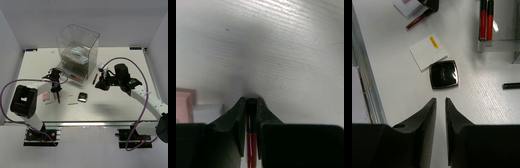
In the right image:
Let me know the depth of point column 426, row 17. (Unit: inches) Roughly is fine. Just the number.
15
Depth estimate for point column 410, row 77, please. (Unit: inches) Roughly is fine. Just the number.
14
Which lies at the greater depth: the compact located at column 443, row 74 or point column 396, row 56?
point column 396, row 56
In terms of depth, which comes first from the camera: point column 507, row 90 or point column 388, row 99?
point column 507, row 90
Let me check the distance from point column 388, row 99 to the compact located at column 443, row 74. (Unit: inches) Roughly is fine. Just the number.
6
